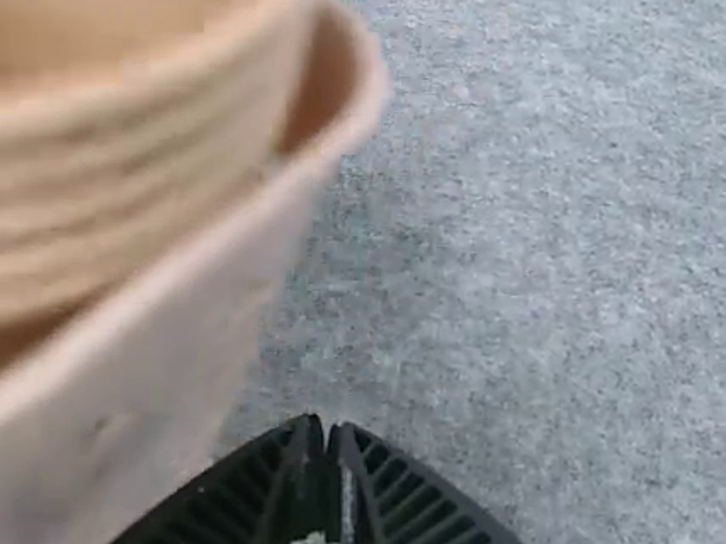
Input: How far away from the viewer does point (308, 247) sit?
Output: about 0.277 m
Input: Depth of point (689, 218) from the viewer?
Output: about 0.317 m
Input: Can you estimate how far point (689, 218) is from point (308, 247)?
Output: about 0.160 m
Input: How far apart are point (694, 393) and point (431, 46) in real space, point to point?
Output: about 0.192 m
